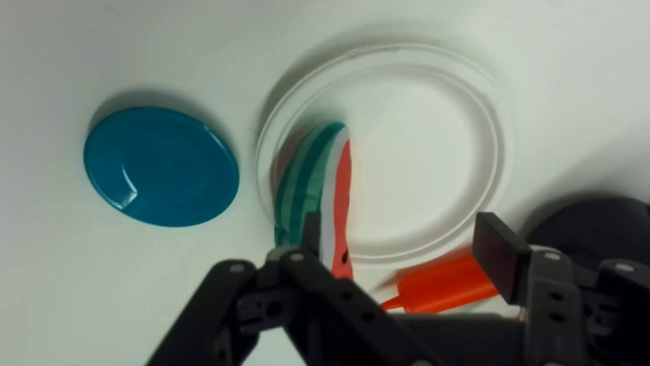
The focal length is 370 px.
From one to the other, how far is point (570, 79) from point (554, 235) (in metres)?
0.117

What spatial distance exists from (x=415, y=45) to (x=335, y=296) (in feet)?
0.580

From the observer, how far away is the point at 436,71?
0.229m

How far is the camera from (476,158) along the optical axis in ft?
0.883

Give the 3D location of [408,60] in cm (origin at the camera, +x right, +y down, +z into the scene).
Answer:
(4.9, -7.5, 22.4)

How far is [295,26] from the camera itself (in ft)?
0.707

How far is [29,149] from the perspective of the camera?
0.825 ft

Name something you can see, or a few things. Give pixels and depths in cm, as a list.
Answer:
- plate [421, 157]: 26.7 cm
- slice [310, 178]: 21.8 cm

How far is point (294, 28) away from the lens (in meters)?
0.216

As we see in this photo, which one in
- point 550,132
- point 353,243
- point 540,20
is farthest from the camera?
point 353,243

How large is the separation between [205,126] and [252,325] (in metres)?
0.159

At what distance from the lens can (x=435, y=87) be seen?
23.6cm

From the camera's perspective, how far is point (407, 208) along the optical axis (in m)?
0.292

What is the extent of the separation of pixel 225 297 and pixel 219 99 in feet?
0.547

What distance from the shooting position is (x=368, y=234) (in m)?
0.303

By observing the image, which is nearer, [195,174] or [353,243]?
[195,174]

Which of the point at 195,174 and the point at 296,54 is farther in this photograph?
the point at 195,174

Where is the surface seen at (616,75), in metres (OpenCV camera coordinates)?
(0.187, -0.070, 0.240)
